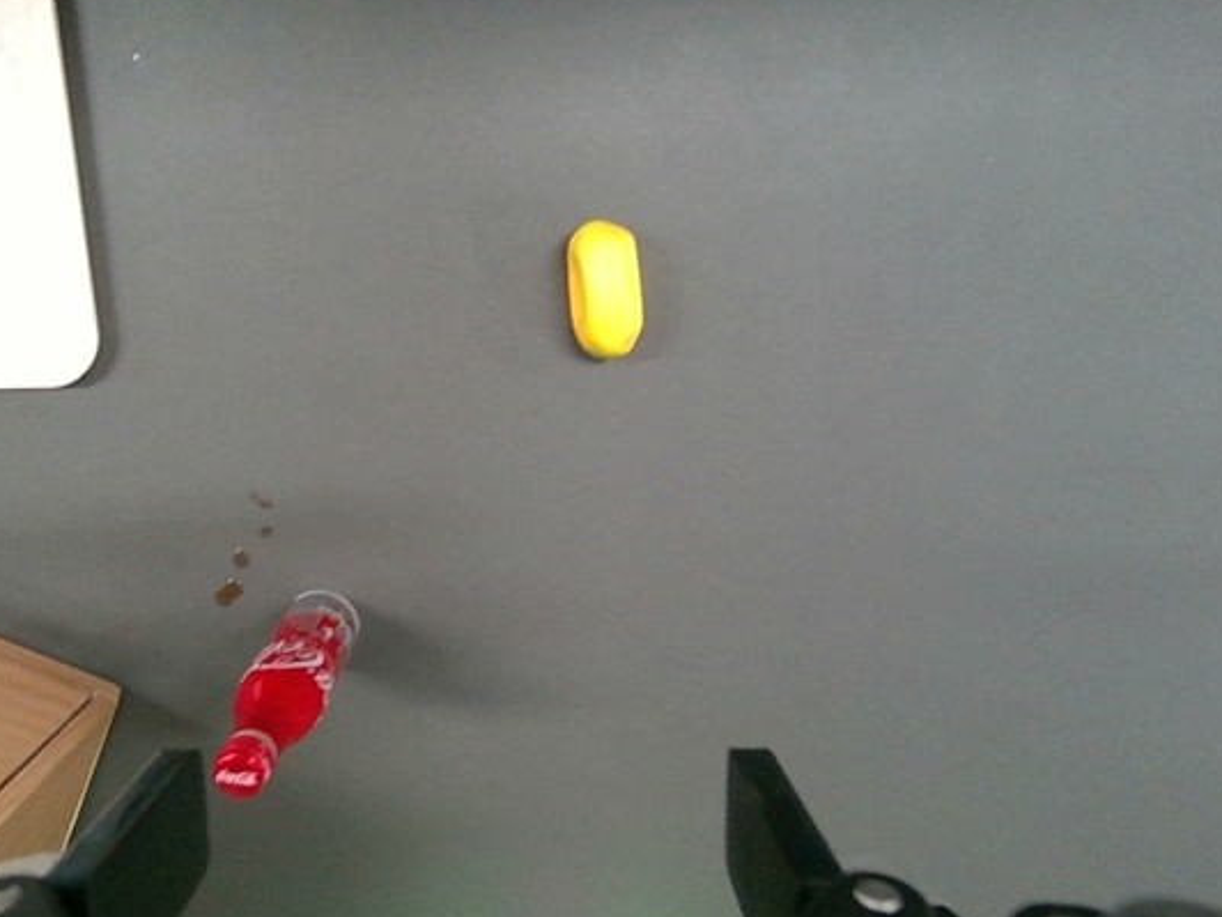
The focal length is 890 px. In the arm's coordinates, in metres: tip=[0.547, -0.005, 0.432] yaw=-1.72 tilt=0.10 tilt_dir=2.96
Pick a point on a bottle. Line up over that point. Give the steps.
Bottle: at (288, 681)
Spot straight below the gripper: (501, 391)
Offset right in the picture ≈ -0.124 m
Offset up in the picture ≈ -0.148 m
Picture right, in the arm's axes = (cos(yaw), sin(yaw)) = (cos(-1.72), sin(-1.72)) = (-0.149, -0.989)
Picture up, in the arm's axes = (-sin(yaw), cos(yaw)) = (0.989, -0.149)
Move = offset right × picture right + offset up × picture up = -0.124 × (-0.149, -0.989) + (-0.148) × (0.989, -0.149) = (-0.128, 0.145) m
New position = tip + move = (0.547, -0.005) + (-0.128, 0.145) = (0.419, 0.140) m
Distance to move = √((-0.128)² + 0.145²) = 0.193 m
Lined up before the move (within 0.02 m)? 0.193 ≥ 0.02, so no
